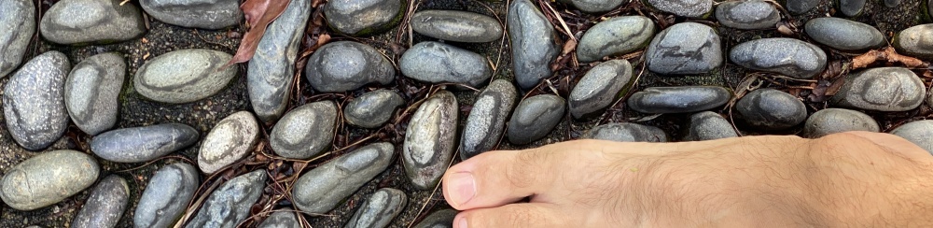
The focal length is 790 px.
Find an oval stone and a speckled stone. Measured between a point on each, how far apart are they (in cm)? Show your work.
Oval stone: at (143, 142), depth: about 39.5 cm
Speckled stone: at (678, 99), depth: about 39.1 cm
Gap in the image plane: about 26.7 cm
Depth gap = 39.5 - 39.1 = 0.4 cm
Distance = sqrt(gap in the image plane^2 + depth gap^2) = sqrt(26.7^2 + 0.4^2) = 26.7 cm
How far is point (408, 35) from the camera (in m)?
0.410
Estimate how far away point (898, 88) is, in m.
0.392
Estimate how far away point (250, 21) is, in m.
0.398
